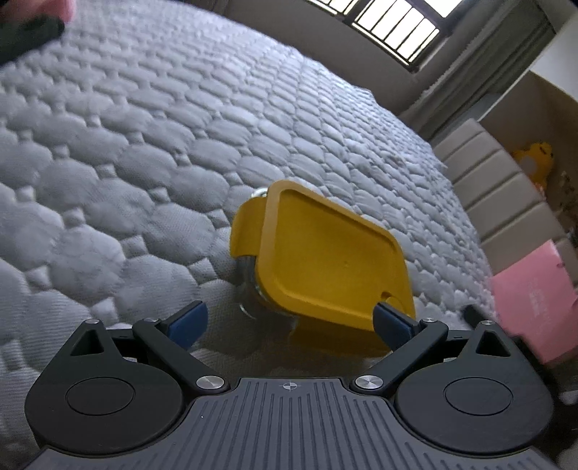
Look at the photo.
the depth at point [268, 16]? 58.4 inches, roughly.
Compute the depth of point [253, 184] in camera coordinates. About 14.0 inches.
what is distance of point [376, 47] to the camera 62.8 inches from the camera.
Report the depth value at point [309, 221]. Estimated at 10.4 inches.
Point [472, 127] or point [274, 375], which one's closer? Point [274, 375] sits closer.
